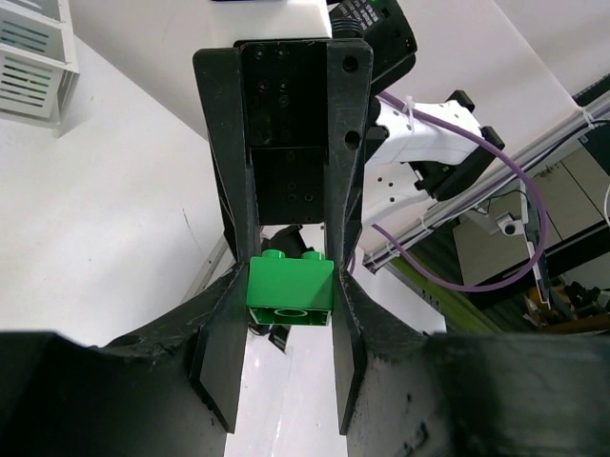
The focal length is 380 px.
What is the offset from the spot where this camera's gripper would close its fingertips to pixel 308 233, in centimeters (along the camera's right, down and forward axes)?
(1.1, -1.4, 43.5)

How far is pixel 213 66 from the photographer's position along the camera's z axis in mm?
170

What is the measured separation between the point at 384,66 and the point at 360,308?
20.9 centimetres

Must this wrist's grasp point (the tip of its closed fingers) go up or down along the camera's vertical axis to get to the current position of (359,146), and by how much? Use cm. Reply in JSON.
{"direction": "up", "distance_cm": 5.8}

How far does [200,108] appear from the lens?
831mm

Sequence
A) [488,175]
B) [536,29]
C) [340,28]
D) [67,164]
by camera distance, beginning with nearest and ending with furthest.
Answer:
[340,28] < [67,164] < [536,29] < [488,175]

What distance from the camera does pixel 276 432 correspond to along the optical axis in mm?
516

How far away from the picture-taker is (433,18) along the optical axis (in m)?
0.640

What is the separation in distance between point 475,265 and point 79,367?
3.868 m

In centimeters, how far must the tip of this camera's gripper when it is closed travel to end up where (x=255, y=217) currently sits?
5.1

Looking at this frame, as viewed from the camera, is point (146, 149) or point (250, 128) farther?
point (146, 149)

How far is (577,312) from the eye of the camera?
3.646 metres

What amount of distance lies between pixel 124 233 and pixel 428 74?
1.966 ft

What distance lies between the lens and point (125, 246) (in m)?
0.555

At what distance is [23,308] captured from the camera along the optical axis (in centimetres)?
42.7

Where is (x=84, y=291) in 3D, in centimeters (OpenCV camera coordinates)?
(-28.6, 7.8, 48.1)

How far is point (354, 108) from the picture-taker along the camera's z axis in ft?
0.576

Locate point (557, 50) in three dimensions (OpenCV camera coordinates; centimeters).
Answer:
(43.8, -31.5, 64.2)

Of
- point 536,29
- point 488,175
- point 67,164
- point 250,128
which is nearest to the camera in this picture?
point 250,128

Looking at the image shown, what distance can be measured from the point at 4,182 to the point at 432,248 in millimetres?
3405

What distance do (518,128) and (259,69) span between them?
2.294 ft

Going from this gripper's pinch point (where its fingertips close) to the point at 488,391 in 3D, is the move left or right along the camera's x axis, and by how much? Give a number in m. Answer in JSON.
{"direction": "right", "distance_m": 0.021}

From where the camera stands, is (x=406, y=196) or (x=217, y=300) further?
(x=406, y=196)

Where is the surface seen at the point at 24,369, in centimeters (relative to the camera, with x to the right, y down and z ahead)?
(-2.4, 1.2, 3.2)

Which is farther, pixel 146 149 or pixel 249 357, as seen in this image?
pixel 146 149

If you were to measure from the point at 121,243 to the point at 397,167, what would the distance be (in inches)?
16.47

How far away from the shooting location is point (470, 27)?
0.638 meters
